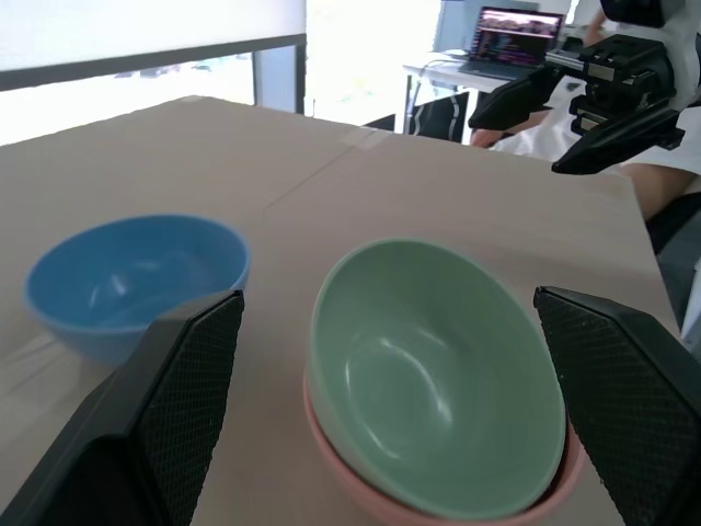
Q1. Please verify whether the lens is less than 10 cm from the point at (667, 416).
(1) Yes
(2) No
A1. 1

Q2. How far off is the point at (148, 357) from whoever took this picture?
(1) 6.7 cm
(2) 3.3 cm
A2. 1

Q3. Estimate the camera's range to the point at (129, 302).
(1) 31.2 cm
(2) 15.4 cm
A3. 1

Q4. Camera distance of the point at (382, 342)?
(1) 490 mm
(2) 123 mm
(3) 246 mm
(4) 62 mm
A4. 3

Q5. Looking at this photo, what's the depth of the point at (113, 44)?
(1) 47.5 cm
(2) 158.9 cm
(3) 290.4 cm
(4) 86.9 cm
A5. 4

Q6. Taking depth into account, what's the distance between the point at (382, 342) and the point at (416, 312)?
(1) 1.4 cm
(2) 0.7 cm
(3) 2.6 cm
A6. 3

